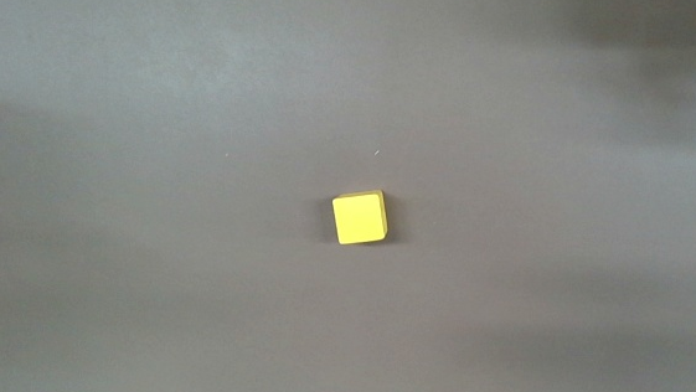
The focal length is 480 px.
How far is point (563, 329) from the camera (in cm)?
57.4
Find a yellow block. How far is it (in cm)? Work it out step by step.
Location: (360, 211)
Edge pixels: (335, 221), (385, 214)
Span in the image = √((385 − 335)² + (221 − 214)²) = 50 px
Physical span ≈ 5.4 cm
Depth = focal length × physical span / span in the image = 480 × 5.4 / 50 = 51.8 cm
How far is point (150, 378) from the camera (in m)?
0.614
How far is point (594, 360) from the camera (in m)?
0.580
